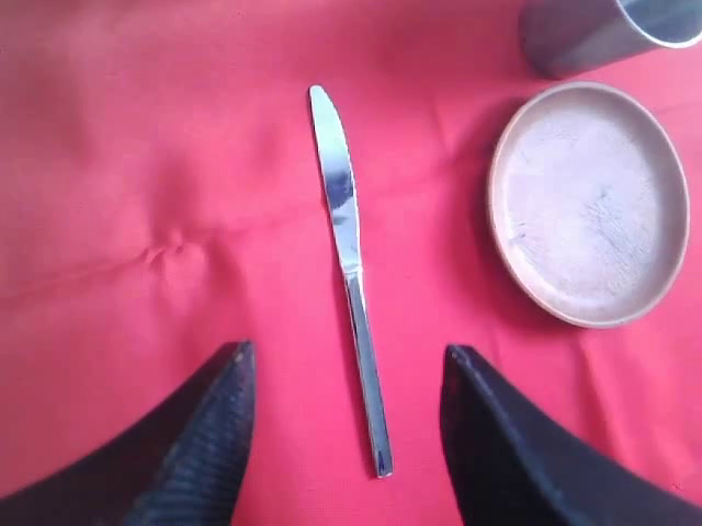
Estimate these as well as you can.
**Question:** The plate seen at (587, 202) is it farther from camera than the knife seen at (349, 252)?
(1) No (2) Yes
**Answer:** (2) Yes

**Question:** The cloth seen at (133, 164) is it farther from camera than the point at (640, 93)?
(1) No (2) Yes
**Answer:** (1) No

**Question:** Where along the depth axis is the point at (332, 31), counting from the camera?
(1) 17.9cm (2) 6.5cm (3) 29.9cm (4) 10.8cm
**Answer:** (3) 29.9cm

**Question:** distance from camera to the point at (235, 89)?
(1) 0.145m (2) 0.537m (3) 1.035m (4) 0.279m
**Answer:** (4) 0.279m

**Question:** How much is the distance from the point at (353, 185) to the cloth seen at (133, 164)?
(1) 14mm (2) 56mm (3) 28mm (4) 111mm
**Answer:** (4) 111mm

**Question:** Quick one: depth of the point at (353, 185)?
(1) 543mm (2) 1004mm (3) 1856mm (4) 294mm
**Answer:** (4) 294mm

